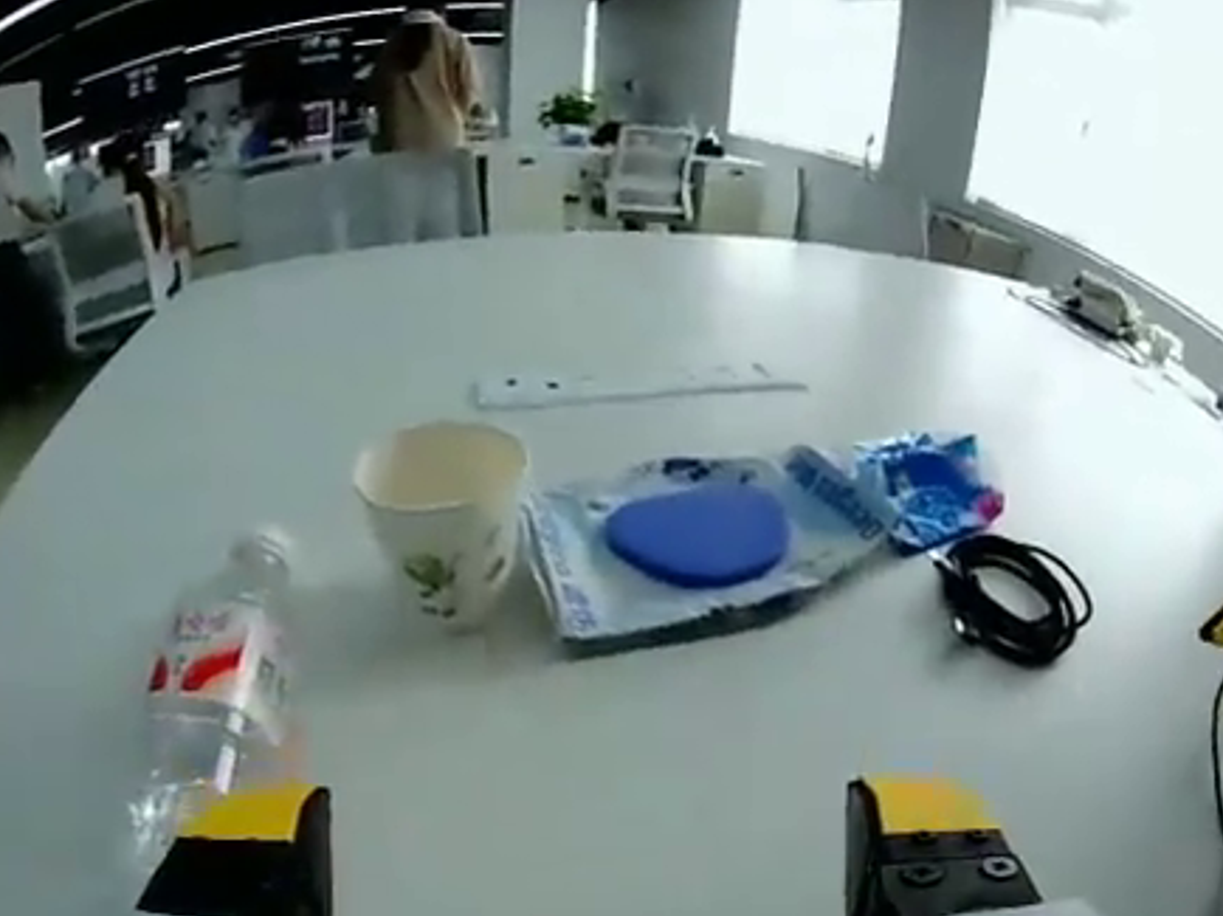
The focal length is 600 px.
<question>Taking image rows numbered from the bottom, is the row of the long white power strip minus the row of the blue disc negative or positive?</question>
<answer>positive</answer>
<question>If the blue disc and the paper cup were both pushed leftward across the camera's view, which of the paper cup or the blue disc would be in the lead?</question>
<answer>the paper cup</answer>
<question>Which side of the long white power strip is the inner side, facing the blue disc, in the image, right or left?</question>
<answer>right</answer>
